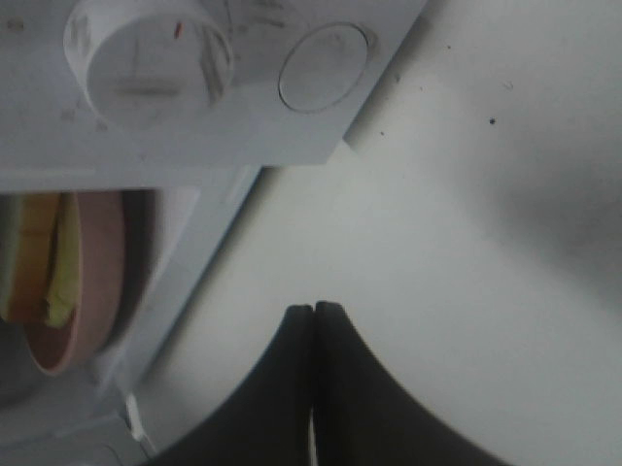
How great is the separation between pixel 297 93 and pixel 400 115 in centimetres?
5.2

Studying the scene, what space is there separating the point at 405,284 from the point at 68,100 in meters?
0.141

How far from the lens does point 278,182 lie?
265mm

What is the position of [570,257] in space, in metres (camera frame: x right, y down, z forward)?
(0.082, 0.014, 0.155)

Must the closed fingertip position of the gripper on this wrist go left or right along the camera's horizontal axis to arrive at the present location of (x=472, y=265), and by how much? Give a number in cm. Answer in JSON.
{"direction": "right", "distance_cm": 6.0}

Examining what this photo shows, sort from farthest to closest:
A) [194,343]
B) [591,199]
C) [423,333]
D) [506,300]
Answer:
[194,343] → [423,333] → [506,300] → [591,199]

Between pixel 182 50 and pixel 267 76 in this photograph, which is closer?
pixel 182 50

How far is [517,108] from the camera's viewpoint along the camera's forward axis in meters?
0.165

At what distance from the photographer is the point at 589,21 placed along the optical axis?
0.483 feet

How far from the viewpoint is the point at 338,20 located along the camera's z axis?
6.15 inches

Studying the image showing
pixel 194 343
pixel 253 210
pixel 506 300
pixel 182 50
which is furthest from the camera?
pixel 194 343

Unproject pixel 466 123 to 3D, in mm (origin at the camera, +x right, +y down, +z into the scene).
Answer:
(57, -33, 180)

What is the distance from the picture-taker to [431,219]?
0.633 ft

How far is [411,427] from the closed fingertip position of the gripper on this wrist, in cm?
5.4

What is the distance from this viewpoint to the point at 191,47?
118 millimetres

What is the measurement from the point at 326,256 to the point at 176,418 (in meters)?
0.213

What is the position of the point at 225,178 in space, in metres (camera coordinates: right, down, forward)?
(-0.035, -0.015, 0.200)

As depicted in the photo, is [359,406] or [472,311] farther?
[472,311]

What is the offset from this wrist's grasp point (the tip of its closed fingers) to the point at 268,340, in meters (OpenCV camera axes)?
(-0.024, 0.041, 0.158)

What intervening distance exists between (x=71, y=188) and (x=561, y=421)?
17.5 cm

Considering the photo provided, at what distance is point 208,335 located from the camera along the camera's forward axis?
0.329 metres

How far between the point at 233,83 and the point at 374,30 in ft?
0.174

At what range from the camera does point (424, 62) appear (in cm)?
19.3

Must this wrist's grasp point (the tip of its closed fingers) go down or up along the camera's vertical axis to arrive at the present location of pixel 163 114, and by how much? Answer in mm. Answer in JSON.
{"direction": "up", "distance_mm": 58}

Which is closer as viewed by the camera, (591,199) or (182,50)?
(182,50)

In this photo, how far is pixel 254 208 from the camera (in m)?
0.285
